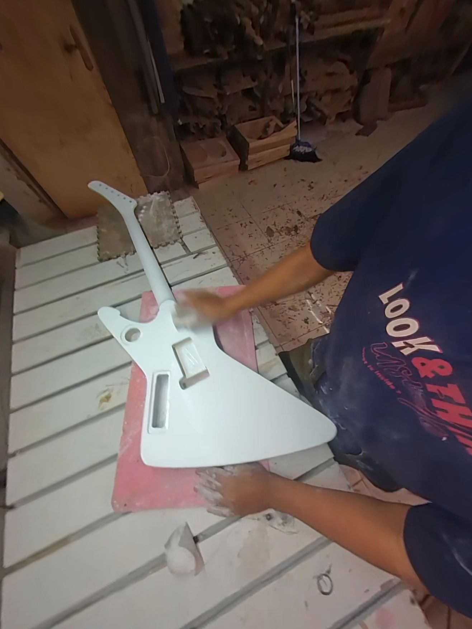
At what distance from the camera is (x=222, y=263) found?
75.8 cm

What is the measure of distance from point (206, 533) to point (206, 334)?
0.415 meters

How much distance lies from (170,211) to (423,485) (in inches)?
38.74

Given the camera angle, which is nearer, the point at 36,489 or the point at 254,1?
the point at 36,489

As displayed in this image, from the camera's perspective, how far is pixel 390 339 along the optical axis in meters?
0.264

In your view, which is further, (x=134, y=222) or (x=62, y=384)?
(x=134, y=222)

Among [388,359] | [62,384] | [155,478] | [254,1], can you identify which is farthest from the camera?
[254,1]

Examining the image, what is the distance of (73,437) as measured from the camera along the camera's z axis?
1.716 feet

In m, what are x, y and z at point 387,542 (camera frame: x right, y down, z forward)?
(0.183, 0.275, 0.263)

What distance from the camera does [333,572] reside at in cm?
40.6

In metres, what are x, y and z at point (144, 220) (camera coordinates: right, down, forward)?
(-0.355, -0.366, 0.845)

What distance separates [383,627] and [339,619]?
7.4 centimetres

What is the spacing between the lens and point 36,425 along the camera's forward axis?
53.8 centimetres

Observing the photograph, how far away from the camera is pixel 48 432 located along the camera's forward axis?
0.533m

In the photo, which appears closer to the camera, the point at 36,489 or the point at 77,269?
the point at 36,489

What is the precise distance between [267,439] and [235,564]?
0.729 ft

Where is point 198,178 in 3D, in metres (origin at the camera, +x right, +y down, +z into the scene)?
(-0.339, -1.236, 1.973)

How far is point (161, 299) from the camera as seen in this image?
0.668m

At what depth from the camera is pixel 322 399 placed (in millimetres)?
500

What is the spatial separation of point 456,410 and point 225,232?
73.68 inches

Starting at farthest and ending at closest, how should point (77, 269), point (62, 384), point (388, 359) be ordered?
point (77, 269) → point (62, 384) → point (388, 359)

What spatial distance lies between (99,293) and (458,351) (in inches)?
32.34

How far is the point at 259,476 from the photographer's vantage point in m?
0.433
